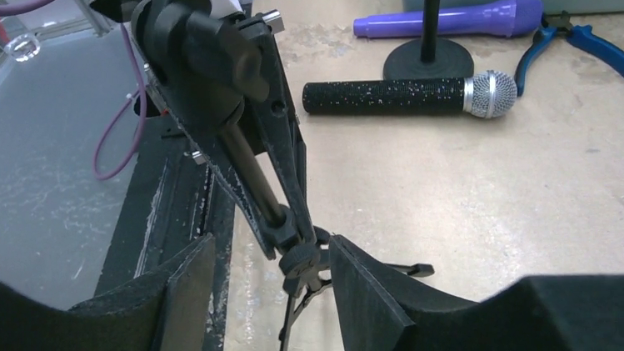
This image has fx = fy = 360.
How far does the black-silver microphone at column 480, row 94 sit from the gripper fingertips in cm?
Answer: 32.9 cm
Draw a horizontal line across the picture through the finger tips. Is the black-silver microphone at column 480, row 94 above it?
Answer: yes
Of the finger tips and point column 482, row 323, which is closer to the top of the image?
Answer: the finger tips
